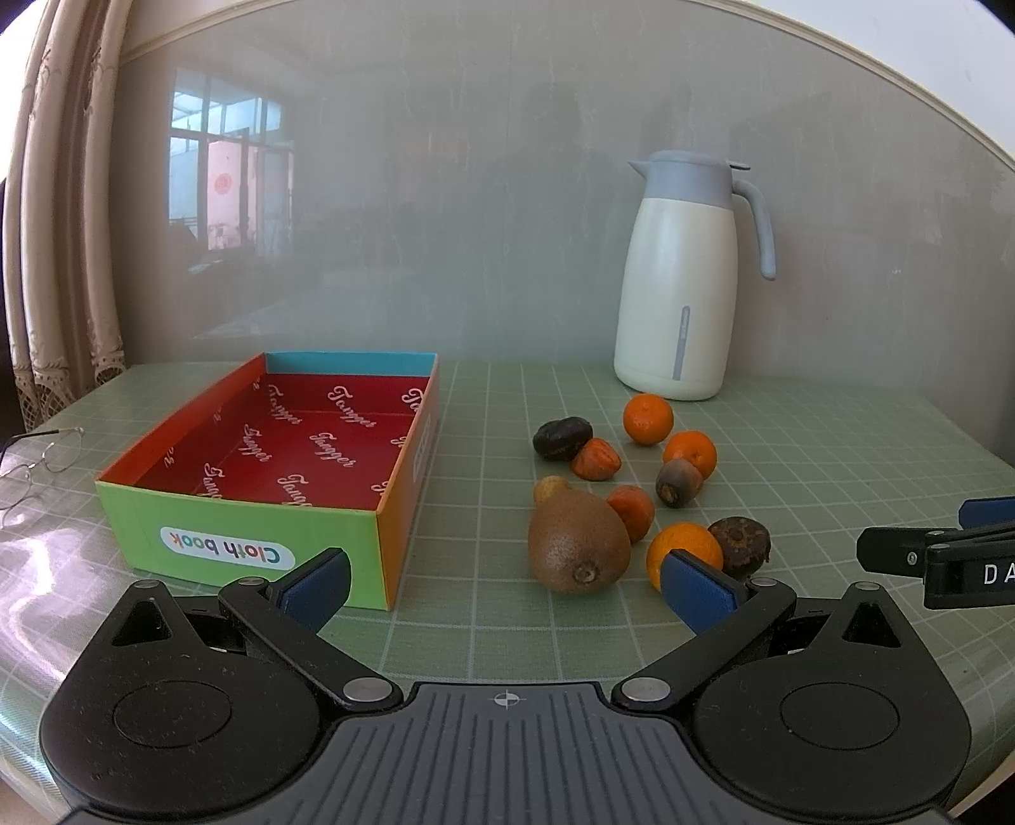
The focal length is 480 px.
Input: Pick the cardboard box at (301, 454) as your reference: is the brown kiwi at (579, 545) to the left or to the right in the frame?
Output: right
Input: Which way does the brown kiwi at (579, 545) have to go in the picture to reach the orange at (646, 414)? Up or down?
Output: up
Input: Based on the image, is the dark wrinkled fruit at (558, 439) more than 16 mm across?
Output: yep
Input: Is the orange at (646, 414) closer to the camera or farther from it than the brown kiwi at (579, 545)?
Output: farther
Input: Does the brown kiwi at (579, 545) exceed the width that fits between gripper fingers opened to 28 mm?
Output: yep
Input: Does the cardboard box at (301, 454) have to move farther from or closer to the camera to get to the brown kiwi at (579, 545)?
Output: closer
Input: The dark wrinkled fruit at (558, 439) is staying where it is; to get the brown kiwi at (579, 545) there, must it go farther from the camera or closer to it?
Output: farther
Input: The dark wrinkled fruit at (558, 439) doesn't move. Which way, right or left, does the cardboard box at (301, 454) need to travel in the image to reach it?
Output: right
